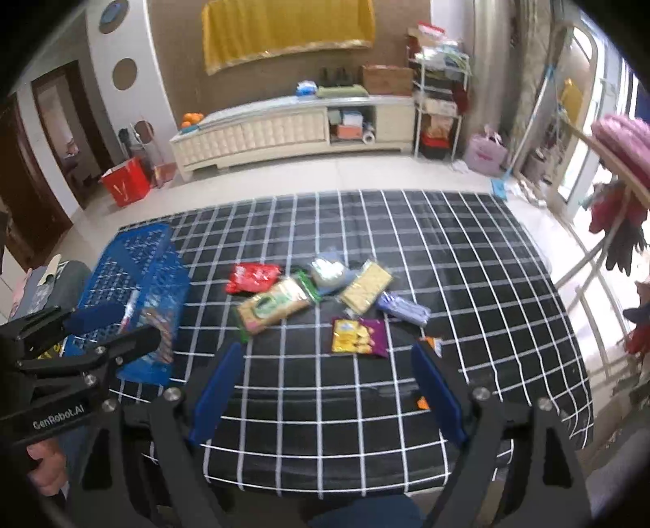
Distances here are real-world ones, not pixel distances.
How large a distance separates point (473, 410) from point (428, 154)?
5.958ft

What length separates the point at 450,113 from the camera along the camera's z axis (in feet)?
4.03

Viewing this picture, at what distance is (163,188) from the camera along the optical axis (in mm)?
1661

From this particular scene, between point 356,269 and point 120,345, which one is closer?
point 120,345

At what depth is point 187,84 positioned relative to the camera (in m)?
1.29

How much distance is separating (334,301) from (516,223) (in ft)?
1.60

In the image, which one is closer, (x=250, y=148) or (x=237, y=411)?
(x=237, y=411)

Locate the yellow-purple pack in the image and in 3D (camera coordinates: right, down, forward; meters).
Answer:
(358, 336), at (0.045, 0.084, 0.337)

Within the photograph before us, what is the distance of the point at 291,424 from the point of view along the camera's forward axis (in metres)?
0.28

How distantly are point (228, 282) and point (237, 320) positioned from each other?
85 mm

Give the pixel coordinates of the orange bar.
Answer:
[432,343]

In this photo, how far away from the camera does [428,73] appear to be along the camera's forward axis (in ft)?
3.50

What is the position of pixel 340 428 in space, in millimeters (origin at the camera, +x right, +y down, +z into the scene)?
(19, 190, 268)

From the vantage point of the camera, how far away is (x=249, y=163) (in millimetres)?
1658

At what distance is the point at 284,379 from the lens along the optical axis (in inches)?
12.38

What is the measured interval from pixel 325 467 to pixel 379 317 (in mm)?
226

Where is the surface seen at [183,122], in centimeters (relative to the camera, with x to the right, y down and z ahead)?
(-104.8, -113.2, 134.7)

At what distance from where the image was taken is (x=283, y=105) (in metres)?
1.29

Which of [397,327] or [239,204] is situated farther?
[239,204]
